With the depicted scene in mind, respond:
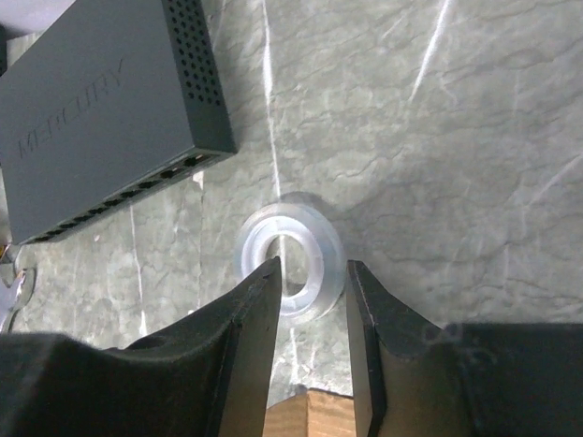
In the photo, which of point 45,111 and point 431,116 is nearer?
point 431,116

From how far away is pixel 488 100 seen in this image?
0.125m

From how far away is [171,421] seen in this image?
2.22 inches

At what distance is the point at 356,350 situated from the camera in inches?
3.81

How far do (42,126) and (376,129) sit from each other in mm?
186

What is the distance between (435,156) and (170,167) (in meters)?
0.110

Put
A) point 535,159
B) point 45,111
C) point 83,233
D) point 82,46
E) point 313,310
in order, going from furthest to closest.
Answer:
point 83,233 → point 45,111 → point 82,46 → point 313,310 → point 535,159

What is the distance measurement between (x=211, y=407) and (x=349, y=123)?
0.382 feet

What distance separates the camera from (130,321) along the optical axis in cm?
23.3

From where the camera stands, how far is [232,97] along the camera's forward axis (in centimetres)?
18.6

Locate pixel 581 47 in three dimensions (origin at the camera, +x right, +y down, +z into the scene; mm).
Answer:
(84, -50, 109)

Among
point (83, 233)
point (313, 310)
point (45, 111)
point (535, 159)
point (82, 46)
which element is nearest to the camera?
point (535, 159)

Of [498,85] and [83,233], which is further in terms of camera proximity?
[83,233]

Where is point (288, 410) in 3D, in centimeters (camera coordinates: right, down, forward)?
(-0.1, 7.9, 16.8)

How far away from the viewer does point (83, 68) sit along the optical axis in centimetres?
20.7

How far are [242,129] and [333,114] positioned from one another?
0.046 m

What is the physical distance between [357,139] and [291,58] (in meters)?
0.047

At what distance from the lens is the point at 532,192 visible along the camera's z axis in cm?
11.8

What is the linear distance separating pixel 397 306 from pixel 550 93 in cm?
8.2

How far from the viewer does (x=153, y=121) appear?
0.587 feet

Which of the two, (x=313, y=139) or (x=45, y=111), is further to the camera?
(x=45, y=111)

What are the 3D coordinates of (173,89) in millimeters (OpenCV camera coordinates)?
(-48, -53, 171)

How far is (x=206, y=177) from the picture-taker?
19.7 cm
